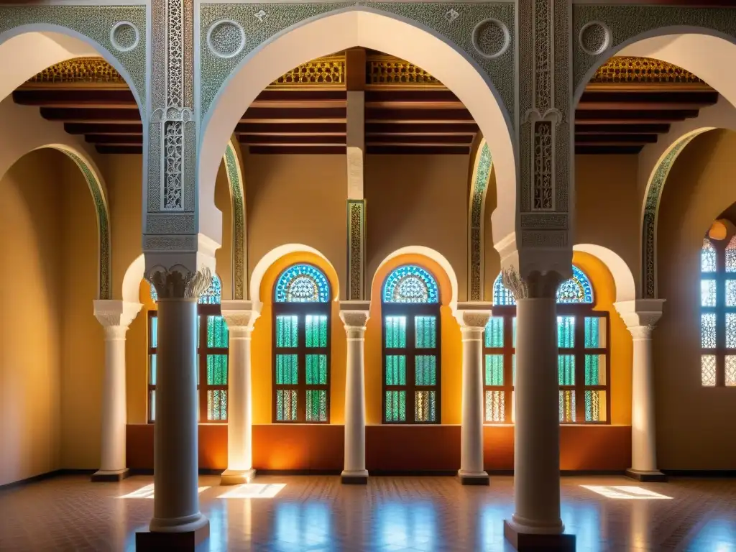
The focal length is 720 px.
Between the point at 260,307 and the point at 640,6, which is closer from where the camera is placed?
the point at 640,6

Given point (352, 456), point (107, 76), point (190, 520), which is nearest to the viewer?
point (190, 520)

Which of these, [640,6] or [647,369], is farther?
[647,369]

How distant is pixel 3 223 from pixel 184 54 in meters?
5.46

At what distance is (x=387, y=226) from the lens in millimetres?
11734

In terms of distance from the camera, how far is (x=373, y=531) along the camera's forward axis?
7.96 metres

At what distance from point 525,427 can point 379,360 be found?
19.8 feet

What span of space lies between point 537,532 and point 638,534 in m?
1.98

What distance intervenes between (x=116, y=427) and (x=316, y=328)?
3.72 m

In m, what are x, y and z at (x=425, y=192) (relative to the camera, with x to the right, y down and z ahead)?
(0.95, -1.39, 11.88)

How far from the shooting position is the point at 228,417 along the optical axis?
39.5 ft

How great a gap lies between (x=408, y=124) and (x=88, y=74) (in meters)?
4.56

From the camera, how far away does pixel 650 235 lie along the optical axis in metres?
11.7

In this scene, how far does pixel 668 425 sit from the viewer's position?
12008 mm

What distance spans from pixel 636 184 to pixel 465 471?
552cm

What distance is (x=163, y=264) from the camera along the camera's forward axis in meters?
6.94

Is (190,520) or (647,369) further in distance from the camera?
(647,369)

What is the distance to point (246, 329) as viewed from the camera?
38.7 feet

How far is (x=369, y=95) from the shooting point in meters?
9.76

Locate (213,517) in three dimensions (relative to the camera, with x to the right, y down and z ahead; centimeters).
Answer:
(-190, 295, 879)

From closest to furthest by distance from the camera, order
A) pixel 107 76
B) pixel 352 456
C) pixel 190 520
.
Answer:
1. pixel 190 520
2. pixel 107 76
3. pixel 352 456

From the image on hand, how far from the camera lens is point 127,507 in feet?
30.9

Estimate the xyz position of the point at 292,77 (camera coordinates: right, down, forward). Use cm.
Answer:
(-99, -258, 934)
